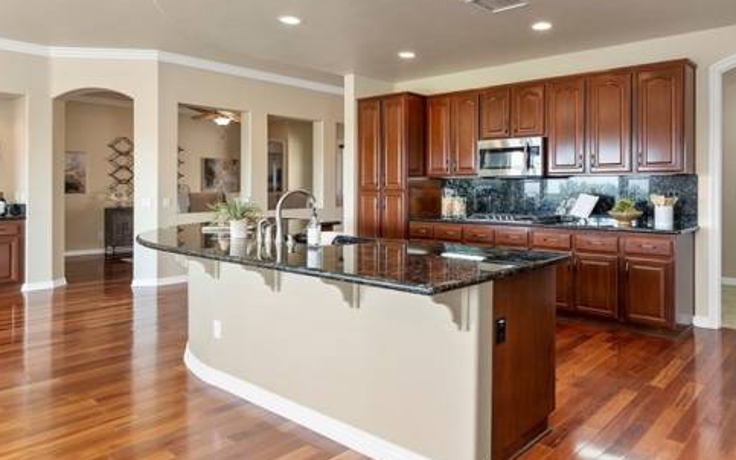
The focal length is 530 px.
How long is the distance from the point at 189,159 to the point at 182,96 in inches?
107

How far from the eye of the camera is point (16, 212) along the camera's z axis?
697 centimetres

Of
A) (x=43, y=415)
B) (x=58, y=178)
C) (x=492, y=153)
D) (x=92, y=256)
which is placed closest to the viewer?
(x=43, y=415)

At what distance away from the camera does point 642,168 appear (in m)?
4.37

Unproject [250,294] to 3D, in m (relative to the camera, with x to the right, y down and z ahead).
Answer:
(-0.65, 0.36, 3.28)

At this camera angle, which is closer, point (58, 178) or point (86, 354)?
point (86, 354)

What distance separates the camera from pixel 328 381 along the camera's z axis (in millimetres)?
2809

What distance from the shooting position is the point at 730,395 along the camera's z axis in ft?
9.74

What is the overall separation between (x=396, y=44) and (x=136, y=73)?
3.48 metres

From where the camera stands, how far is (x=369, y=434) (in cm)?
260

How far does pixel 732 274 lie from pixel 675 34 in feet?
11.5

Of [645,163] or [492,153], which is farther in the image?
[492,153]

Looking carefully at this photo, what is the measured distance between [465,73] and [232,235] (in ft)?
11.9

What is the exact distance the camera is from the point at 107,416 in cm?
319

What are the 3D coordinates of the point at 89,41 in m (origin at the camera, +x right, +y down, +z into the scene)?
(-3.05, -2.13, 6.33)

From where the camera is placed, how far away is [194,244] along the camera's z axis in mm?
3532

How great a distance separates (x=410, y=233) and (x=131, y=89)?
12.4ft

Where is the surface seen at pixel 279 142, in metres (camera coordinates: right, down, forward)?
(-1.49, -1.57, 9.64)

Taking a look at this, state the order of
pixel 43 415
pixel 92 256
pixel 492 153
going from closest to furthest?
pixel 43 415
pixel 492 153
pixel 92 256

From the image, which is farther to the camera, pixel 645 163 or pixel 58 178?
pixel 58 178

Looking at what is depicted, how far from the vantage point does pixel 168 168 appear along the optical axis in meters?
6.86

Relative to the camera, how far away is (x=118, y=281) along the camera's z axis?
7.40 meters

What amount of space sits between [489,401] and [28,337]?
4.14 meters
